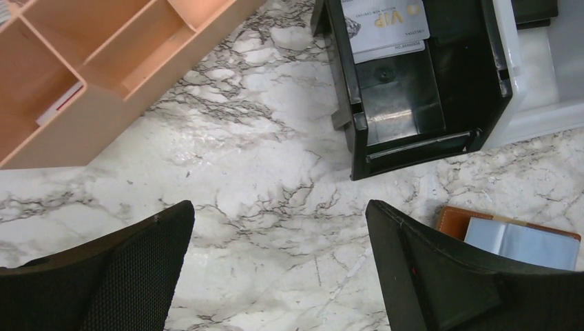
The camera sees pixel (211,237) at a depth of 29 centimeters.
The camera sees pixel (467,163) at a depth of 30 centimeters.
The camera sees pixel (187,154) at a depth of 28 centimeters.
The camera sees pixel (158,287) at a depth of 11 centimeters.
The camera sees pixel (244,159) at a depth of 29 centimeters.
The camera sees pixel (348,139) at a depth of 28 centimeters.
